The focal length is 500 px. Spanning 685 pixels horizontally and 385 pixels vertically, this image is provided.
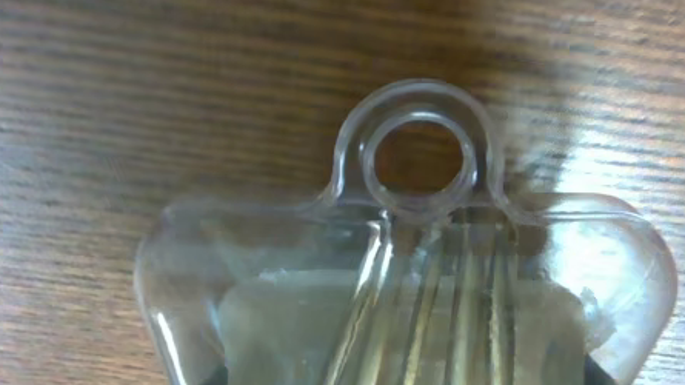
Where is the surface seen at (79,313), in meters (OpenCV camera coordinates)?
(-0.055, 0.026, 0.112)

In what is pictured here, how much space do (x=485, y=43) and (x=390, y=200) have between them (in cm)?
3.1

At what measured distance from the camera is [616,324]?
10.1cm

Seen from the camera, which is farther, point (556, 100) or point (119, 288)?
point (119, 288)

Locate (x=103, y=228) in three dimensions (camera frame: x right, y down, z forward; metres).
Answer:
(-0.045, 0.007, 0.101)

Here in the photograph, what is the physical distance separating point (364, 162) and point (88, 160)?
0.049m

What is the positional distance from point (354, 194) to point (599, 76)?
0.152ft

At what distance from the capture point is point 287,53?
0.082 meters

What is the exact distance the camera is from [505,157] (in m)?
0.087

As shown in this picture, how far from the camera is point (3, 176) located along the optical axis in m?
0.097

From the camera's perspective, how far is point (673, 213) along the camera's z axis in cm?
8.9

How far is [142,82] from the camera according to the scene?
0.086m

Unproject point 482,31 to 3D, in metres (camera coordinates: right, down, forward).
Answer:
(0.022, -0.026, 0.077)

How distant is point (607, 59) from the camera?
0.078 metres

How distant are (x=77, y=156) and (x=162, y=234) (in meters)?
0.020

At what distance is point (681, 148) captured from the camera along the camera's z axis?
0.273ft

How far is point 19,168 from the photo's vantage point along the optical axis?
0.096 metres

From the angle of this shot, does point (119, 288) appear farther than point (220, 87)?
Yes

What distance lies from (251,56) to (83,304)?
0.217ft
